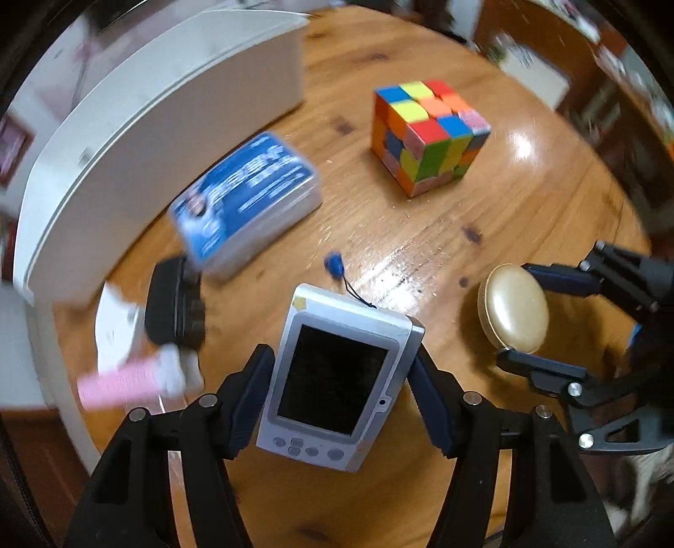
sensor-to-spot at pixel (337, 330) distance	10 centimeters
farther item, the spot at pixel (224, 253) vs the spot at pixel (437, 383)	the spot at pixel (224, 253)
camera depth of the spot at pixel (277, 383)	10 centimeters
